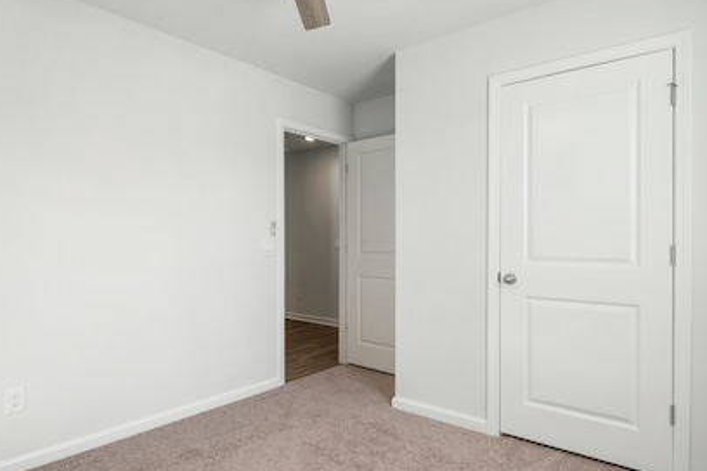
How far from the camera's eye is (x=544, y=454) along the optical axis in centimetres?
248

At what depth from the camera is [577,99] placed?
254 centimetres

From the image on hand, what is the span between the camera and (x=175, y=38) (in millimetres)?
3029

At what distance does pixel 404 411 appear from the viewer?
122 inches

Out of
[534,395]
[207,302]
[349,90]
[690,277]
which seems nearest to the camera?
[690,277]

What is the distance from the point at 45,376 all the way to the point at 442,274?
7.34ft

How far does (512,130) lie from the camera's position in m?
2.73

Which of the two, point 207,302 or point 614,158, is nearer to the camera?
point 614,158

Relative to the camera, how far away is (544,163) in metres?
2.62

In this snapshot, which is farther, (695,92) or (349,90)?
(349,90)

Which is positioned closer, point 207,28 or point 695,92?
point 695,92

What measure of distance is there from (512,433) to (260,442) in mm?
1407

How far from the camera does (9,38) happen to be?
230 centimetres

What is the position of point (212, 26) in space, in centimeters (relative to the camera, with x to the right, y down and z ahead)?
(-82, -120, 289)

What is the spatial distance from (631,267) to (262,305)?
7.65 feet

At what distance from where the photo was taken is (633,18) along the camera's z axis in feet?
7.94

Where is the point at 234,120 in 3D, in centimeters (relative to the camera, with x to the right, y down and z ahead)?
(-82, -77, 336)

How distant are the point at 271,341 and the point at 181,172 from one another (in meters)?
1.38

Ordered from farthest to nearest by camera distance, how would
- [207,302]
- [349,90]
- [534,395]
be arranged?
[349,90]
[207,302]
[534,395]

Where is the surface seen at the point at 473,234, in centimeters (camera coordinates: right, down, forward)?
(69, 1, 285)

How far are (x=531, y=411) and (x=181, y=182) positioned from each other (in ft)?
8.04

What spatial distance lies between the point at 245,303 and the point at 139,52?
1692 mm

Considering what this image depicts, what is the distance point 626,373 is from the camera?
2.35m
